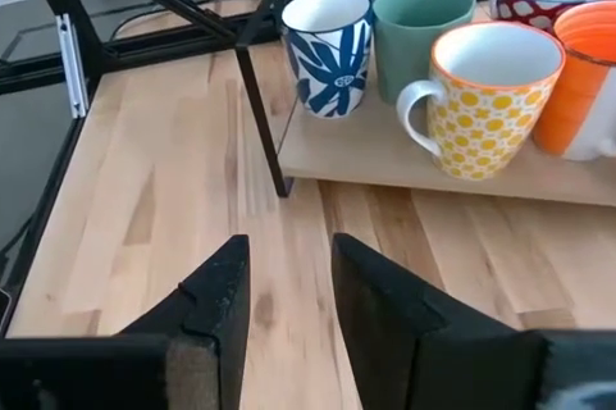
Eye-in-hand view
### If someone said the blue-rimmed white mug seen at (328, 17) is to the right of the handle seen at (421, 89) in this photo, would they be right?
No.

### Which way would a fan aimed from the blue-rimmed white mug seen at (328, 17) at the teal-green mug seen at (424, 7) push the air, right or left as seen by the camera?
Right.

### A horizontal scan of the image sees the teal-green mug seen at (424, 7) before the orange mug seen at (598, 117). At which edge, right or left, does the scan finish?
Right.

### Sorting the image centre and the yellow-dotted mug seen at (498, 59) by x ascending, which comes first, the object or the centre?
The centre.

